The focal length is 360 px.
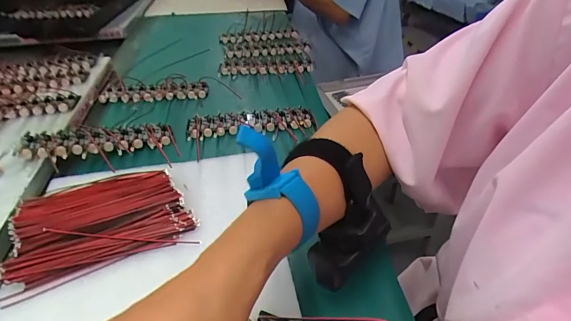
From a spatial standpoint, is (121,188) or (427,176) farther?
(121,188)

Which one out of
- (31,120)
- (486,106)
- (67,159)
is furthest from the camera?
(31,120)

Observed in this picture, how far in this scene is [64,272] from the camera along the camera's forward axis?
0.920ft

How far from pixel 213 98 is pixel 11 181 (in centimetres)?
25.4

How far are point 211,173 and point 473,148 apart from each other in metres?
0.250

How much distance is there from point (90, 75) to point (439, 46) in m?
0.519

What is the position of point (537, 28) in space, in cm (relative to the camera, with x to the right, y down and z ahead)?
(14.2, -7.5, 20.2)

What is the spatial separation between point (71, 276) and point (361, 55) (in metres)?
1.110

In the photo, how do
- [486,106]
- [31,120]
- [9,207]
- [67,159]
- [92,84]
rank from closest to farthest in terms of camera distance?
[486,106]
[9,207]
[67,159]
[31,120]
[92,84]

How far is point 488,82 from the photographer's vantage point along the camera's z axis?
22.3cm

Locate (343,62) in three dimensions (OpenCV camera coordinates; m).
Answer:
(0.190, -0.318, 1.166)

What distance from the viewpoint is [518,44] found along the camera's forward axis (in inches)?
8.25

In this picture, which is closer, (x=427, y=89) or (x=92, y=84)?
(x=427, y=89)

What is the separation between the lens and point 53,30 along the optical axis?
2.280ft

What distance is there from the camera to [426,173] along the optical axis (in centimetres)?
25.3

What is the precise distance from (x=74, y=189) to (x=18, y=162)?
95 mm

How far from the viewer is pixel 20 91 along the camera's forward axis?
51.3 cm

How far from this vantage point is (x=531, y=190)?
0.192 meters

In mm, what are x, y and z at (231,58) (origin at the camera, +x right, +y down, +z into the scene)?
(-97, -182, 642)

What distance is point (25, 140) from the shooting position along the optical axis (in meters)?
0.403

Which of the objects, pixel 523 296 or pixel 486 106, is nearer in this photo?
pixel 523 296

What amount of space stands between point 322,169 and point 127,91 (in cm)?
42.8

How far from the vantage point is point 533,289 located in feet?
0.573
